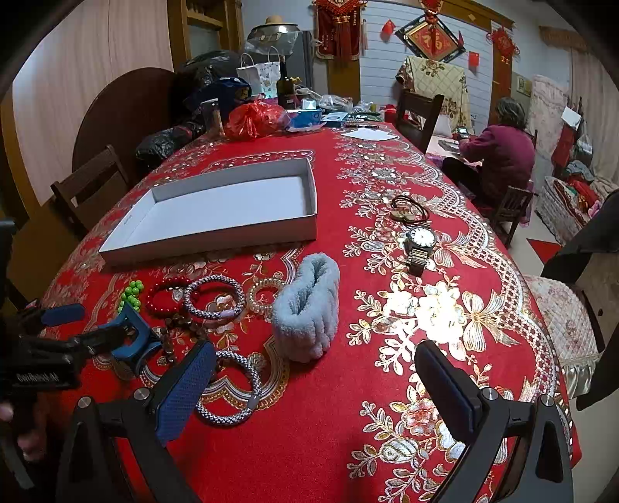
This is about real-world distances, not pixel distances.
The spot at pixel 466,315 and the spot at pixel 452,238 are 12.3 cm apart.
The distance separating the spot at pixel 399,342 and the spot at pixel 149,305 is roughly 25.0 cm.
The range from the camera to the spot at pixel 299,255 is 26.2 cm.
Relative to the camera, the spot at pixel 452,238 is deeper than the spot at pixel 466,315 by 8.0 cm.
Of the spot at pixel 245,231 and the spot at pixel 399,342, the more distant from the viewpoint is the spot at pixel 245,231.
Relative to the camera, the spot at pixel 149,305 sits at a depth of 21.5 cm.
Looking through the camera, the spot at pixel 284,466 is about 12.1 cm away.
